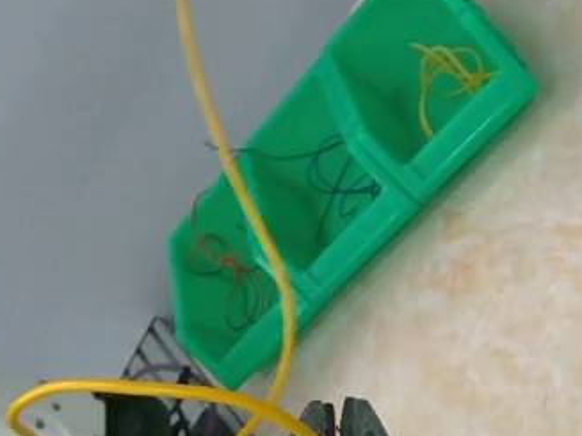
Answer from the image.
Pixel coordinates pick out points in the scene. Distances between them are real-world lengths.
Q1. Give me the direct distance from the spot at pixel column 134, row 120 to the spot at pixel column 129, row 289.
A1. approx. 191 mm

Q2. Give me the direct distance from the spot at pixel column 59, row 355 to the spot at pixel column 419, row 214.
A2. approx. 475 mm

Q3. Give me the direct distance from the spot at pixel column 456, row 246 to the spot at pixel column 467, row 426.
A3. approx. 141 mm

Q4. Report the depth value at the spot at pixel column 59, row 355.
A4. approx. 881 mm

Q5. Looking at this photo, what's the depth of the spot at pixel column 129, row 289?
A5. approx. 896 mm

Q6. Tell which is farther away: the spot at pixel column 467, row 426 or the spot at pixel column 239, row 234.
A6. the spot at pixel column 239, row 234

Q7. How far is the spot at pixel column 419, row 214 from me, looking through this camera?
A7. approx. 620 mm

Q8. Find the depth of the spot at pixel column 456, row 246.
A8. approx. 568 mm

